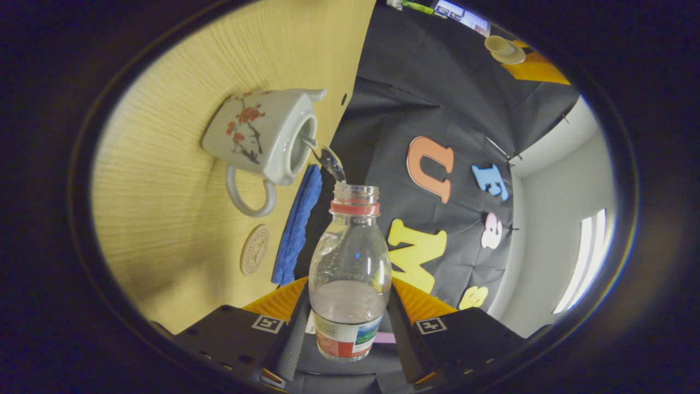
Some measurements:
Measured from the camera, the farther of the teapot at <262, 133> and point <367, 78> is point <367, 78>.
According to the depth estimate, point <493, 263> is 78.1 cm from the camera.
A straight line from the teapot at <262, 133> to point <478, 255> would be 111.9 cm long.
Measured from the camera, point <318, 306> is 9.9 cm away.
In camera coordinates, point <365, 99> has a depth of 79.6 cm.
